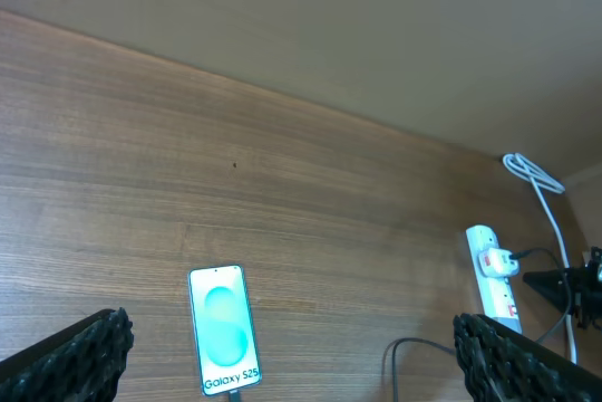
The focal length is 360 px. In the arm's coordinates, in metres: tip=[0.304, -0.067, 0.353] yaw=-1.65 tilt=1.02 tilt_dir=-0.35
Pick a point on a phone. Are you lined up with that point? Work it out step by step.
Phone: at (226, 351)
Where the gripper would land if lowered vertically: (159, 383)
Error right in the picture: about 0.068 m
Error up in the picture: about 0.036 m
Picture right, in the arm's axes = (cos(yaw), sin(yaw)) = (cos(-1.65), sin(-1.65)) = (-0.079, -0.997)
Picture up, in the arm's axes = (-sin(yaw), cos(yaw)) = (0.997, -0.079)
Move = error right * picture right + error up * picture up = 0.068 * (-0.079, -0.997) + 0.036 * (0.997, -0.079) = (0.031, -0.071) m
Target = tip + move = (0.304, -0.067) + (0.031, -0.071) = (0.335, -0.138) m
Length of the move = sqrt(0.031^2 + (-0.071)^2) = 0.077 m
Lined up (within 0.02 m)? 0.077 >= 0.02, so no
